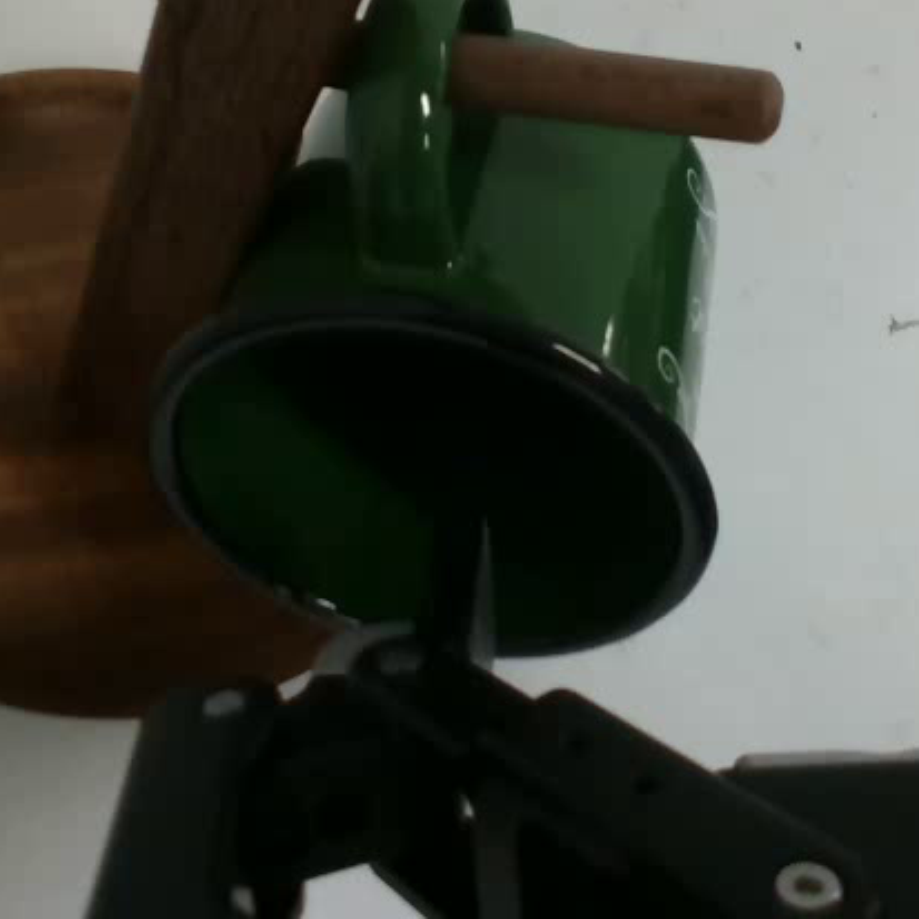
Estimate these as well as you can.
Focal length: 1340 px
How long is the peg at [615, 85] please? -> 44 mm
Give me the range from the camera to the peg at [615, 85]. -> 178 mm
